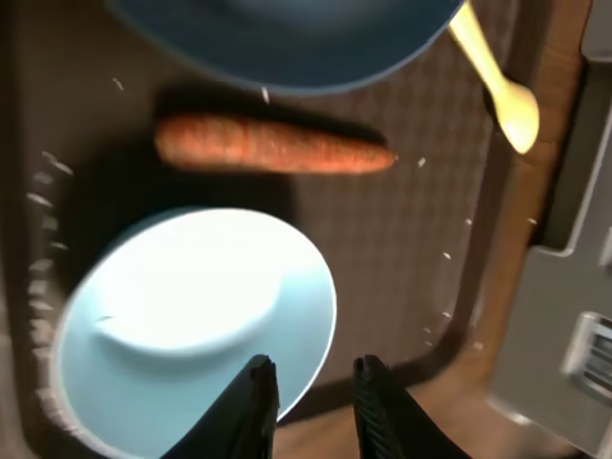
Checking the spot at pixel (211, 395) against the spot at pixel (17, 256), the farther from the camera turns out to be the spot at pixel (211, 395).
From the lens, the spot at pixel (274, 213) is about 9 inches away.
Going straight from the spot at pixel (17, 256) to the spot at pixel (541, 330) covers 14 inches.
The direct distance between the spot at pixel (80, 70) and the spot at pixel (27, 357) works out to 5 inches.
